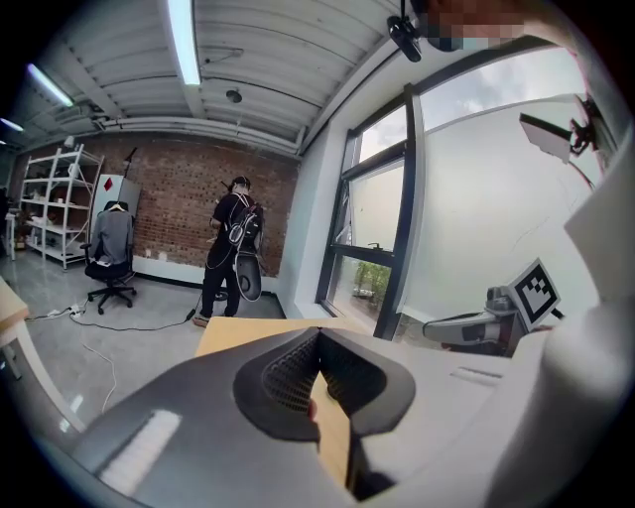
- How far from the camera would you say the spot at pixel column 192, row 270 is (feet)?
- about 6.6 ft
- is the spot at pixel column 209, row 269 behind the spot at pixel column 195, row 274 depth-wise
- no
- How far back from the lens is the spot at pixel column 314, row 223 (feet)?
- about 5.1 ft
- What distance separates the spot at pixel column 393, row 264 from the camera (feet)?
- about 2.8 ft
- Find the distance between the spot at pixel column 235, row 164 and the camera. In feet, please.
- about 6.7 ft
- Length of the straight line joining the spot at pixel column 195, row 274 and the spot at pixel column 384, row 169 (feet)?
- about 9.6 ft
- I want to know how far the spot at pixel column 384, row 169 is from the camera. In feet, please.
- about 3.8 ft
